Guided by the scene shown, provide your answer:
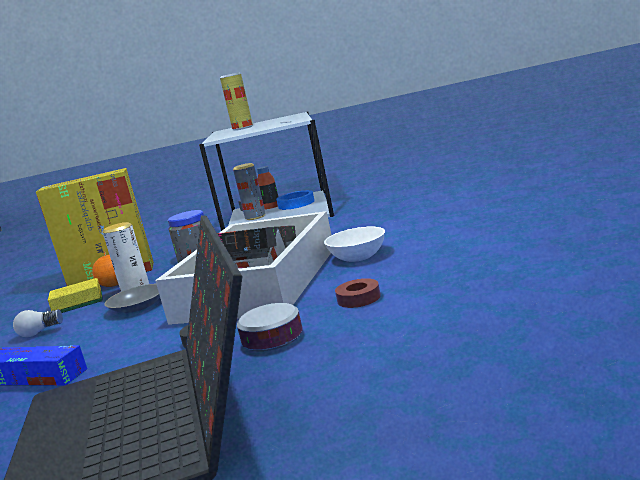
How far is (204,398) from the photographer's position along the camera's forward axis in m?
0.639

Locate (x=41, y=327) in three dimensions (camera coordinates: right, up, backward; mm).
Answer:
(-469, -147, -1066)

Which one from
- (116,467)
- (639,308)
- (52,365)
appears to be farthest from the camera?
(52,365)

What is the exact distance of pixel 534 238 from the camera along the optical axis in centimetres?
103.2

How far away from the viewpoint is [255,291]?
3.073 ft

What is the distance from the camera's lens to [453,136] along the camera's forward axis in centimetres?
223.7

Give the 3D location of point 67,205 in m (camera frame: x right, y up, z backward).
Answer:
(-0.505, 0.069, -1.266)

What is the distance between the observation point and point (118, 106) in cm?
439.9

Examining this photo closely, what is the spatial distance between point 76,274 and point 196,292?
61.5 cm

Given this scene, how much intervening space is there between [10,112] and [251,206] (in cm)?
347.9

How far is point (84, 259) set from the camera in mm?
1297

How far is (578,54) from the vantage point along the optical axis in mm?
4699

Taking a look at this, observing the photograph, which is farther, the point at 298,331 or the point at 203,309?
the point at 298,331

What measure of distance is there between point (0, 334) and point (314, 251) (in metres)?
0.578

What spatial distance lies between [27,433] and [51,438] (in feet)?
0.142

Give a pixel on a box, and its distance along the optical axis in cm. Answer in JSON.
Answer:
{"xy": [256, 238], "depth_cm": 96.8}

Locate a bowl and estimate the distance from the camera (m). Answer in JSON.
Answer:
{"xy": [133, 298], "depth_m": 1.144}

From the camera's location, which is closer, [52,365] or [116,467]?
[116,467]

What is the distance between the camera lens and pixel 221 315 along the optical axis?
58.2cm
